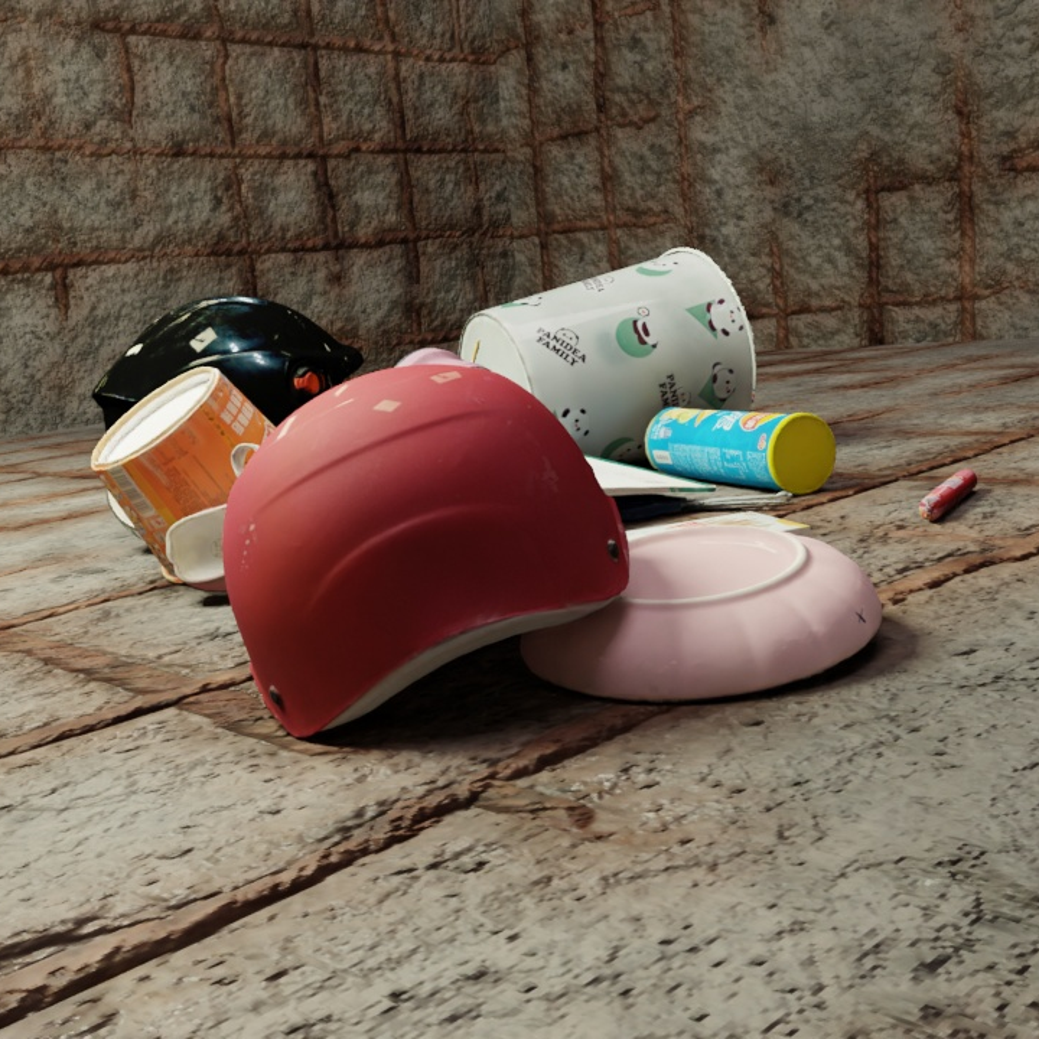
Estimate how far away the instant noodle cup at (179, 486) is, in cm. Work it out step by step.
Endpoints: (94, 447), (224, 590)
Actual span ≈ 15.1 cm
Span in pixels = √((224 − 94)² + (590 − 447)²) = 193 px
Focal length ≈ 1320 px
Distance from the camera = focal length × actual span ÷ span in pixels = 1320 × 15.1 ÷ 193 = 103.3 cm
